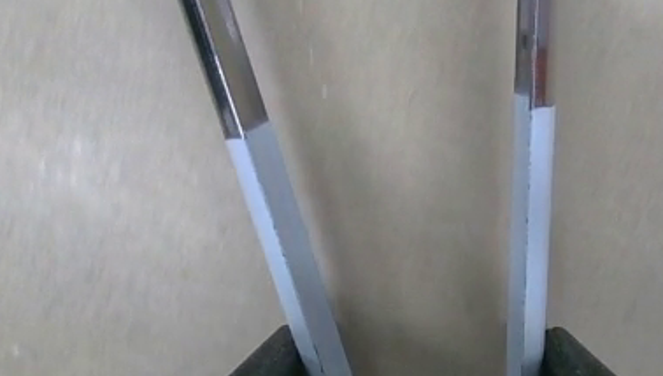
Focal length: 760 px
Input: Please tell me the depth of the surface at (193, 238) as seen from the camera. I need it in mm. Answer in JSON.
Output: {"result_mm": 153}
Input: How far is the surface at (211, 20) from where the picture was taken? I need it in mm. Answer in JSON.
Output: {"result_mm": 142}
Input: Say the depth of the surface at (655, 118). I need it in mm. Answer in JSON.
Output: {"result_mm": 134}
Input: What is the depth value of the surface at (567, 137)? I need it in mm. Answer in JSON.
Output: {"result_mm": 138}
